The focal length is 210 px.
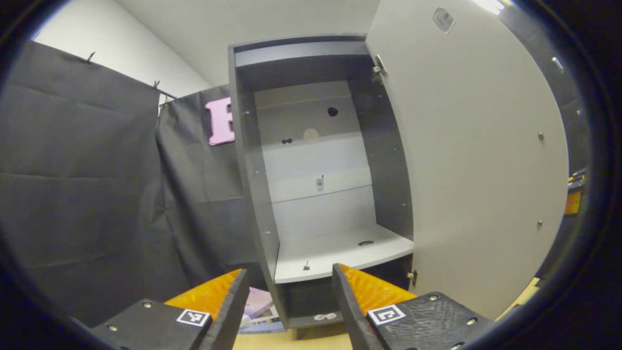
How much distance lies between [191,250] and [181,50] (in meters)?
2.732

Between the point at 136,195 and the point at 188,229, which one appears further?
the point at 188,229

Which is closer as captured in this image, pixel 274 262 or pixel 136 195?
pixel 274 262

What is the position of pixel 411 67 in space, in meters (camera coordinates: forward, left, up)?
(0.344, -0.232, 0.258)

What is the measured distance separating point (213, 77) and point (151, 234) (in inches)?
119.57

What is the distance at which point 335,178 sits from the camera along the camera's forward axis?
0.752 meters

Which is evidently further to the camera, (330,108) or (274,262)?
(330,108)

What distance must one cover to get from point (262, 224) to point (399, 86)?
0.506 metres

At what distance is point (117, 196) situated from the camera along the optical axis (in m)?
0.654

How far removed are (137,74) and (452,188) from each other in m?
2.300

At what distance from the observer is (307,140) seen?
2.443 feet

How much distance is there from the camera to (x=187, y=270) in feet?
3.089

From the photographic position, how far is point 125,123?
75.5cm

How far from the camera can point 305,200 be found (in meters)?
0.737

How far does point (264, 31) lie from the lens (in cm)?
184.8

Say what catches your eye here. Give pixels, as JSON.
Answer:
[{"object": "white wall", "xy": [121, 53]}]

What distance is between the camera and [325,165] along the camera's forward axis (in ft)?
2.458

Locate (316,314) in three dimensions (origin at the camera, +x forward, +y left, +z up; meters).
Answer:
(0.503, -0.040, -0.509)
